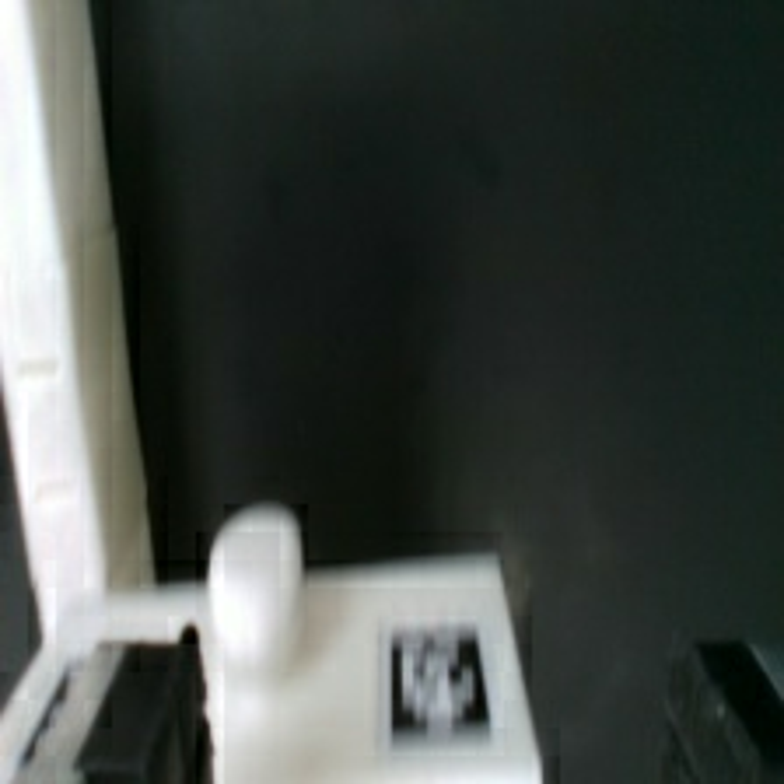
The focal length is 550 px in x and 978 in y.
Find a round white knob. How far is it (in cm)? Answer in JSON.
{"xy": [253, 582], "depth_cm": 11.1}
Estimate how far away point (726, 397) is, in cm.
18.5
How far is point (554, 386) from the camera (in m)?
0.184
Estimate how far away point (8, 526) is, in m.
0.190
